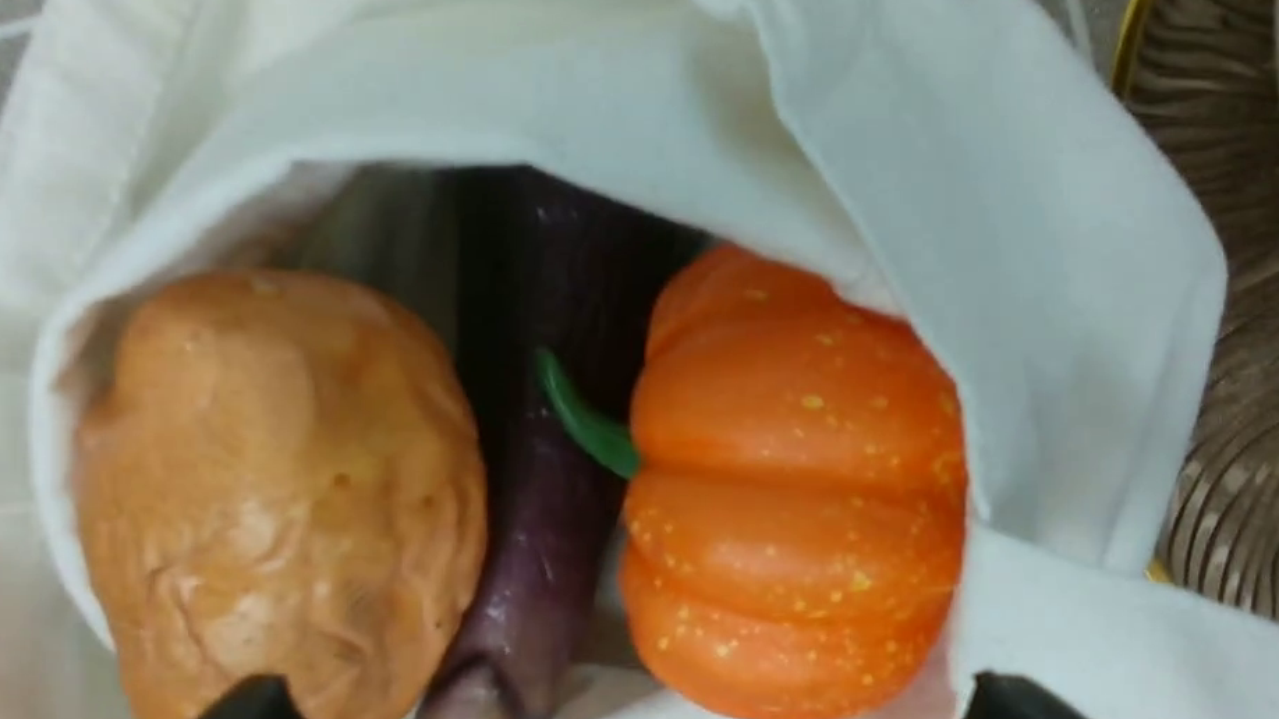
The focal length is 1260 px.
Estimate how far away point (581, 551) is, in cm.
22.2
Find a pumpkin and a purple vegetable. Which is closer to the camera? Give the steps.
Pumpkin: at (794, 499), depth ≈ 17.1 cm
Purple vegetable: at (571, 262), depth ≈ 21.8 cm
Comparison: 17.1 < 21.8
Closer: pumpkin
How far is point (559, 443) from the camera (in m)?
0.220
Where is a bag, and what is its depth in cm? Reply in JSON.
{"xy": [818, 92], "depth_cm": 16.0}
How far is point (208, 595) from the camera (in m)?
0.179
